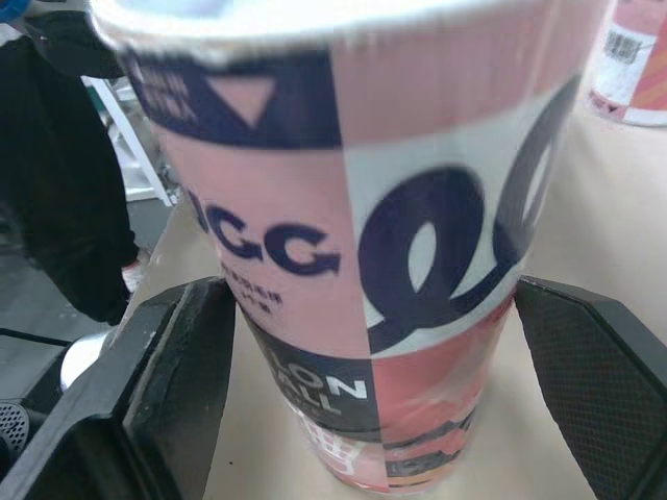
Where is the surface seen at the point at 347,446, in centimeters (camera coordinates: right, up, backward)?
(0.3, -4.4, -9.3)

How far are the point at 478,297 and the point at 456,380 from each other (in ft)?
0.075

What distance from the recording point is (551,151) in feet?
0.199

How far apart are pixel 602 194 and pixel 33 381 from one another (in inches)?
17.85

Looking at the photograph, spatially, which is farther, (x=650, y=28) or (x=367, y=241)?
(x=650, y=28)

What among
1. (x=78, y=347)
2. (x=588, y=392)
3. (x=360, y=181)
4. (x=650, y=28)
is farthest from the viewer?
(x=78, y=347)

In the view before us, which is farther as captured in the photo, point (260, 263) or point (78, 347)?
point (78, 347)

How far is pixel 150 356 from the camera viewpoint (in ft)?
0.202

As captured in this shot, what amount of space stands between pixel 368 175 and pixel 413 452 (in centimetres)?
7.2

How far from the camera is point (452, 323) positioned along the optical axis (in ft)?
0.216

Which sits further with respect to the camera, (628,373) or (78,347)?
(78,347)

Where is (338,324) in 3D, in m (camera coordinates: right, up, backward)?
(0.001, -0.011, -0.063)

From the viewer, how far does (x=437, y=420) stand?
8.6 centimetres

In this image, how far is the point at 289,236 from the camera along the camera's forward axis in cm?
5.6

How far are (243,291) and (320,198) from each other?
1.11 inches

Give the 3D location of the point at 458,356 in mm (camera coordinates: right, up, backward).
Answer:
(23, -19, -74)

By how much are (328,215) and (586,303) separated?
0.169 ft

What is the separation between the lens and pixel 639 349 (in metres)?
0.062

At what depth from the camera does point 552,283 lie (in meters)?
0.087

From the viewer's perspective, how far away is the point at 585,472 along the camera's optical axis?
0.072m

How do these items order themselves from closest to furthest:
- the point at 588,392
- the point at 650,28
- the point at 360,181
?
1. the point at 360,181
2. the point at 588,392
3. the point at 650,28

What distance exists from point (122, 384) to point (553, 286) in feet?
0.265

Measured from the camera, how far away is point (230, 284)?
7.5 cm
